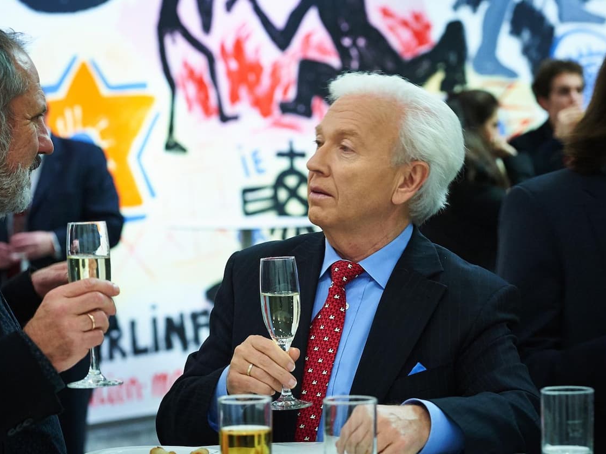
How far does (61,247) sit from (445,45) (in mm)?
3414

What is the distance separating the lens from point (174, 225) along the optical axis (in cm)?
566

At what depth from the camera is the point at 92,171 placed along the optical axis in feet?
14.7

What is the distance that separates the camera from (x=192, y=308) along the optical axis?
18.9ft

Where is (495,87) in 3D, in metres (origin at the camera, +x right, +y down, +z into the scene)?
(1.37, -0.99, 6.72)

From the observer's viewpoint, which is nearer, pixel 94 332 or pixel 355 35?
pixel 94 332

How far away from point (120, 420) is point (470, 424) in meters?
3.81

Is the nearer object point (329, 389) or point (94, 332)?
point (94, 332)

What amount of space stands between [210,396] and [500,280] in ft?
2.59

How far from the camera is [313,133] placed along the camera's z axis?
6.12m

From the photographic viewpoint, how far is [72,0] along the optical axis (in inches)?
211

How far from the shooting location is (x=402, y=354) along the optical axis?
2.26 metres

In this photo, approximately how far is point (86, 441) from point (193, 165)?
1.76 metres

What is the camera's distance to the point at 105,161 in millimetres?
4556

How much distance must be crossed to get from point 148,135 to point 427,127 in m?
3.35

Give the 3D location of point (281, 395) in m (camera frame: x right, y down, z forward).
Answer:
(-0.05, 0.38, 2.14)

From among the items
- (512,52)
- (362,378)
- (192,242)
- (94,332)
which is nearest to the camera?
(94,332)

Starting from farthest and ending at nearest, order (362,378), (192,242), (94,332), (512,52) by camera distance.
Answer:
(512,52) → (192,242) → (362,378) → (94,332)

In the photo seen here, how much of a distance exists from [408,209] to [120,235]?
265 cm

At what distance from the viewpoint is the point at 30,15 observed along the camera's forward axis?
17.2ft

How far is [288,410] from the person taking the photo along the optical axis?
7.32 ft

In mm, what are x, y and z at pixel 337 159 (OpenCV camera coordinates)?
(90, -177, 2469)

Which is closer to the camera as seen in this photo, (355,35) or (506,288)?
(506,288)
